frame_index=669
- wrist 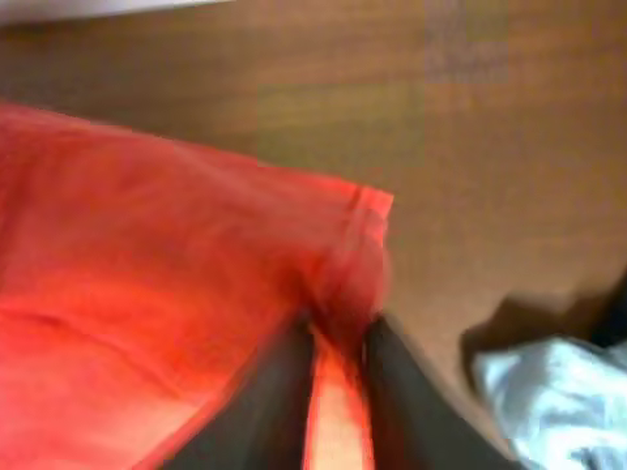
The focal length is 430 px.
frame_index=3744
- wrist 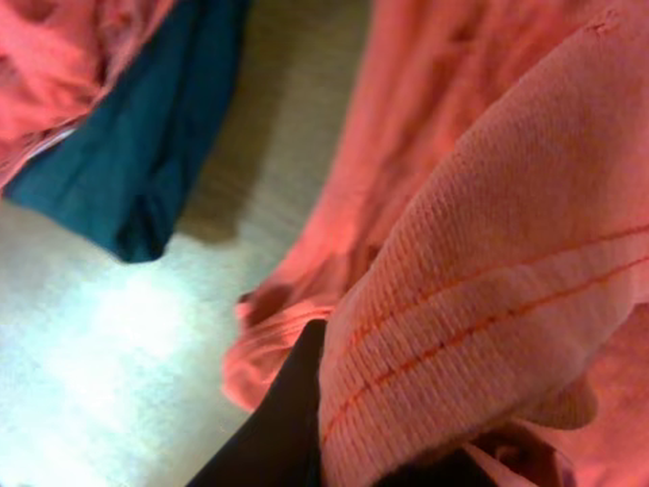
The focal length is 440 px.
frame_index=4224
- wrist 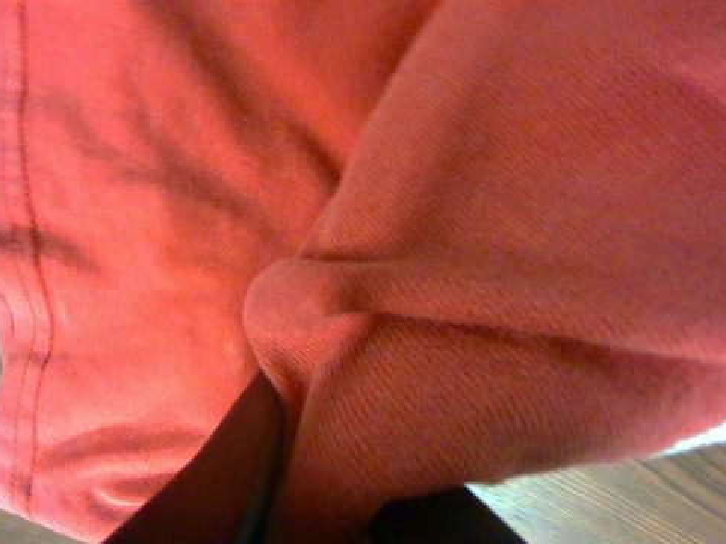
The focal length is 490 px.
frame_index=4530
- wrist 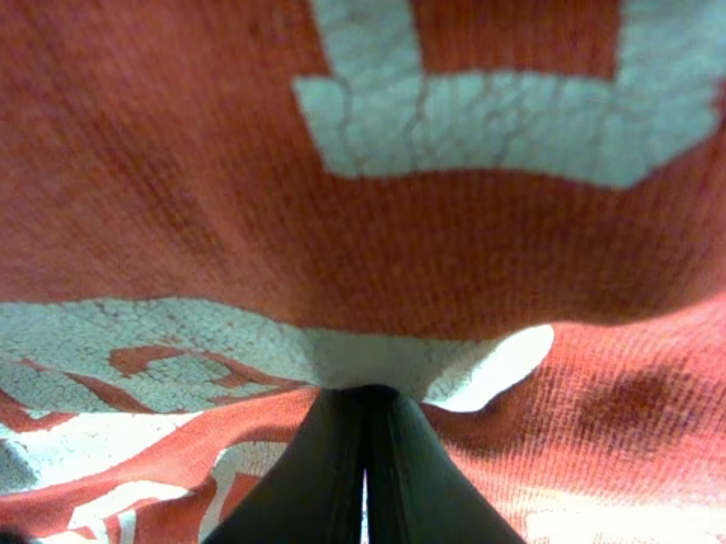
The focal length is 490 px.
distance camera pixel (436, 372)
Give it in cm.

roughly 8.6 cm

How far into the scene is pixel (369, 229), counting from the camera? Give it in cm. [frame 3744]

roughly 23.5 cm

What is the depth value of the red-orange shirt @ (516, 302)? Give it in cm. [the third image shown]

roughly 8.3 cm

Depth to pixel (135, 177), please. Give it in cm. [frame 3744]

roughly 23.6 cm

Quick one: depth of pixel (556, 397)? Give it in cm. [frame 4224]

roughly 7.8 cm

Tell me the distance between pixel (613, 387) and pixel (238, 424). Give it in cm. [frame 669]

roughly 36.2 cm

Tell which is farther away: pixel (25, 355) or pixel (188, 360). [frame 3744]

pixel (25, 355)

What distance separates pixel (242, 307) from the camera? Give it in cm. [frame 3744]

roughly 24.8 cm

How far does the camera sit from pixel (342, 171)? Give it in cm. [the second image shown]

roughly 23.8 cm

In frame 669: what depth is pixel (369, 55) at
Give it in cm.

roughly 43.2 cm

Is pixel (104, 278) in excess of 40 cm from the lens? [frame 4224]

no

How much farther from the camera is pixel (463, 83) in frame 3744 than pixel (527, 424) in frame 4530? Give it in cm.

11.1 cm

